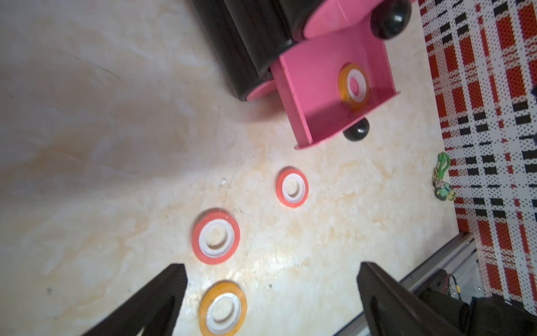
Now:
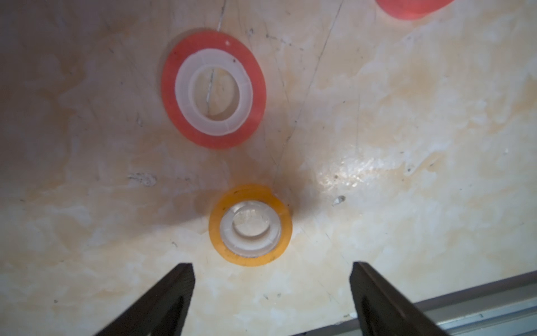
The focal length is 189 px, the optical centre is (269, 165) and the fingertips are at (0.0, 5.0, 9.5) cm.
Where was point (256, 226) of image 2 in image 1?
[224, 312]
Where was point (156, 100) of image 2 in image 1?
[184, 240]
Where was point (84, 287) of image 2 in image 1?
out of view
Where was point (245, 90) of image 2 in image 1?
[231, 234]
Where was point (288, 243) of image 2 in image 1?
[244, 319]
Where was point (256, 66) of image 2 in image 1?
[236, 224]
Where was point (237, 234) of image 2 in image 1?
[213, 320]
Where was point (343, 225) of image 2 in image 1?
[271, 302]
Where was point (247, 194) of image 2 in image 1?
[224, 289]
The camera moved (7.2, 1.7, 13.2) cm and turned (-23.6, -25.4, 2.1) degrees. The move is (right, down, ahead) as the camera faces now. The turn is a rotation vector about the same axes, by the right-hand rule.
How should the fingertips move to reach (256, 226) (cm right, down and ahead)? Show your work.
Same point in image 1: (224, 312)
Lens distortion: small
With the camera's turn undone = (224, 312) rotated by (23.6, 25.4, -2.1) degrees = (314, 212)
Shift in x = 314 − 256 = 58 px
Pixels from centre = 314 − 269 = 45 px
Depth = (focal length × move right − pixels from centre × move ahead) / shift = (189 × 7.2 − 45 × 13.2) / 58 = (1360.8 − 594) / 58 = 766.8 / 58 = 13.2 cm
Right of the camera ≈ -0.9 cm
Down from the camera ≈ 4.0 cm
From the fingertips = (right, down, depth) − fingertips = (-0.9, 4.0, 13.2) − (0.0, 5.0, 9.5) = (-0.9, -1.0, 3.7) cm
Between the fingers? no
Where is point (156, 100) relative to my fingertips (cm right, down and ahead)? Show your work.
Same point in image 1: (184, 240)
Lens distortion: small
With the camera's turn undone = (184, 240) rotated by (23.6, 25.4, -2.1) degrees = (277, 156)
Shift in x = 277 − 156 = 121 px
Pixels from centre = 277 − 269 = 8 px
Depth = (focal length × move right − pixels from centre × move ahead) / shift = (189 × 7.2 − 8 × 13.2) / 121 = (1360.8 − 105.6) / 121 = 1255.2 / 121 = 10.4 cm
Right of the camera ≈ -6.3 cm
Down from the camera ≈ -3.3 cm
From the fingertips = (right, down, depth) − fingertips = (-6.3, -3.3, 10.4) − (0.0, 5.0, 9.5) = (-6.3, -8.3, 0.9) cm
Between the fingers? no
